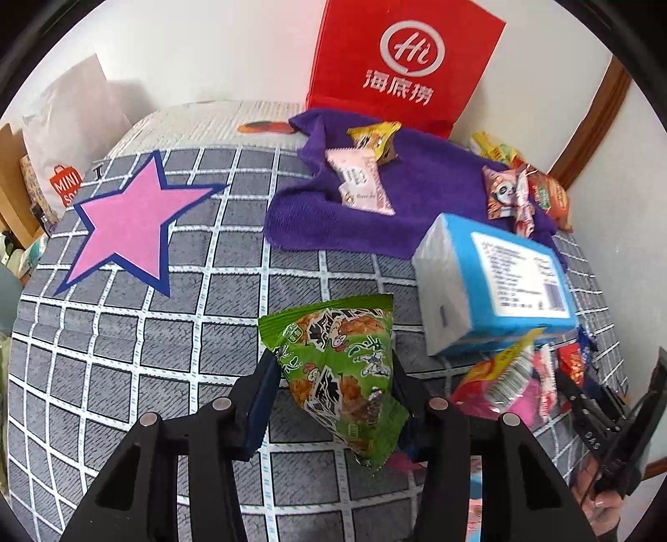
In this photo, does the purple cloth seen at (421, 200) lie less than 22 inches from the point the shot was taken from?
yes
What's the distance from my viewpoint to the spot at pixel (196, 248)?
About 6.8 inches.
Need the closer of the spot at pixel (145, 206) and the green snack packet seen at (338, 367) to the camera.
Looks like the green snack packet seen at (338, 367).
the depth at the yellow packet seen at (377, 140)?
About 9.0 inches from the camera.
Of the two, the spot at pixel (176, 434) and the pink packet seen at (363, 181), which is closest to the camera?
The spot at pixel (176, 434).
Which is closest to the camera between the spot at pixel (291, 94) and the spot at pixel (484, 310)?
I'd say the spot at pixel (484, 310).
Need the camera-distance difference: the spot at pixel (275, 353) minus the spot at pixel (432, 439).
1.8 inches behind.
